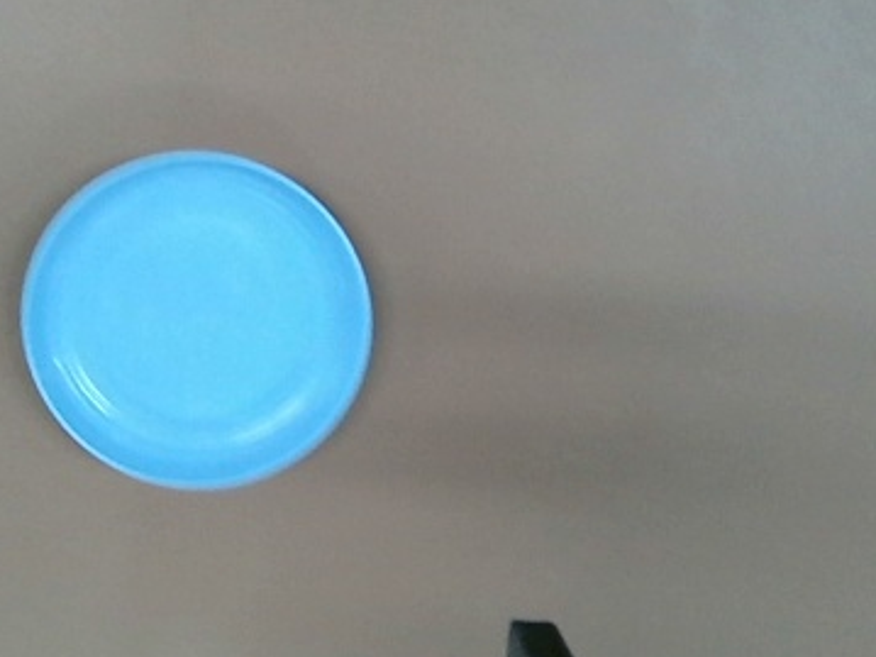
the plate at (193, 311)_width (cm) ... 20.2
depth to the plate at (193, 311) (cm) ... 56.0
